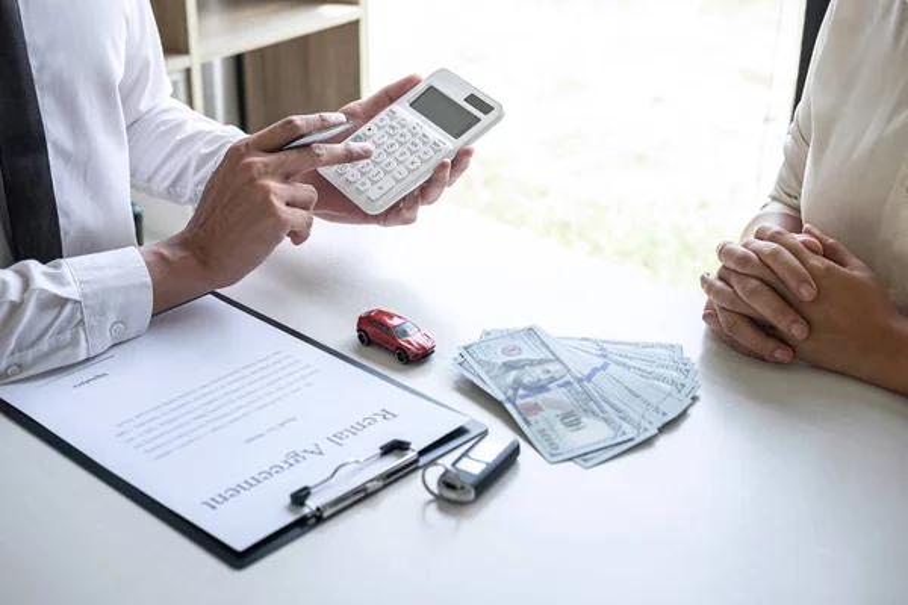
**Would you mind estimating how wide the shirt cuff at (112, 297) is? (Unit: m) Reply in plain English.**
Roughly 0.08 m.

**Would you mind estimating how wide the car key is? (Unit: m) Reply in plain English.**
Roughly 0.03 m.

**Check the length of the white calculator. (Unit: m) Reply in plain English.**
0.16 m.

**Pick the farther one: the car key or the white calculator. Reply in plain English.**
The white calculator is more distant.

